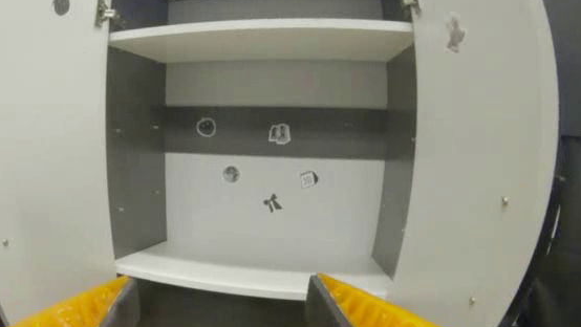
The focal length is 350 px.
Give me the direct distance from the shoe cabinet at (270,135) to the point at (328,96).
15.3 centimetres or so.

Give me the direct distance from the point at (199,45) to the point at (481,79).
43.5 centimetres or so.

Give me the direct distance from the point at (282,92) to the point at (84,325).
63.5 centimetres or so.

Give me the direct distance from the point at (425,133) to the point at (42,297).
58.2 centimetres or so.

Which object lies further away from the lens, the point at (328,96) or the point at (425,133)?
The point at (328,96) is deeper.

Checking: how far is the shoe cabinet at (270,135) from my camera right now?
Roughly 69.8 centimetres.

